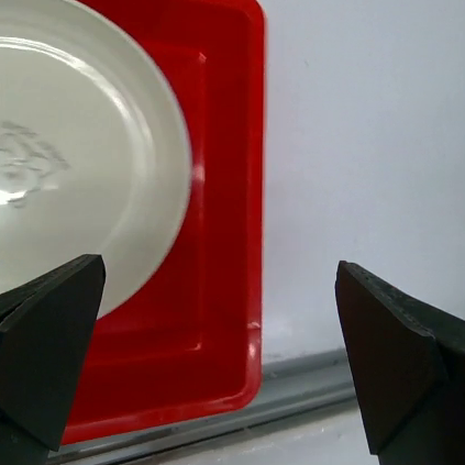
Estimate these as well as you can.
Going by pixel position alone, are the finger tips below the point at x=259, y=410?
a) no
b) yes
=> a) no
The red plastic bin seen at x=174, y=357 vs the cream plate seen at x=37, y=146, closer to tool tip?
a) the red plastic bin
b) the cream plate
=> b) the cream plate
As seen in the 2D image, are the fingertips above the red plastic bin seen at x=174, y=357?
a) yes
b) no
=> a) yes
